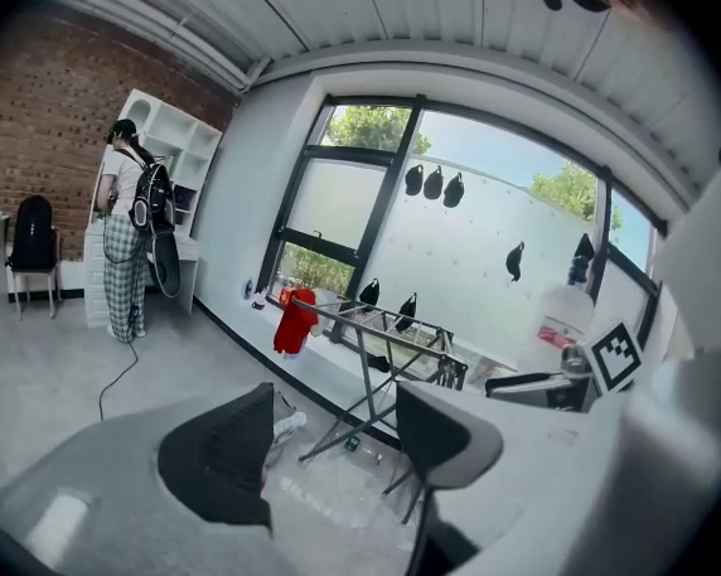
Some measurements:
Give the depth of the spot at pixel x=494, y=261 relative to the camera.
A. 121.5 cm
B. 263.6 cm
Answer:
A
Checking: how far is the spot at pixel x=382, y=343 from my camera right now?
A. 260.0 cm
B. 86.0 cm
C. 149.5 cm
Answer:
C
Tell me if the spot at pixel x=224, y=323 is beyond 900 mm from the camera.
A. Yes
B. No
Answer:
A
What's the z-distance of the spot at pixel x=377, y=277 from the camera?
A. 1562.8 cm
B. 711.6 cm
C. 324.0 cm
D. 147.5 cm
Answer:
D
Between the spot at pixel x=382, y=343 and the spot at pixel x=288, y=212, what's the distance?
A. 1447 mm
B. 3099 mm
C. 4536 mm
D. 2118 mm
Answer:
A
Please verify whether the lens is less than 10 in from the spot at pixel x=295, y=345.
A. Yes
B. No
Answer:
B
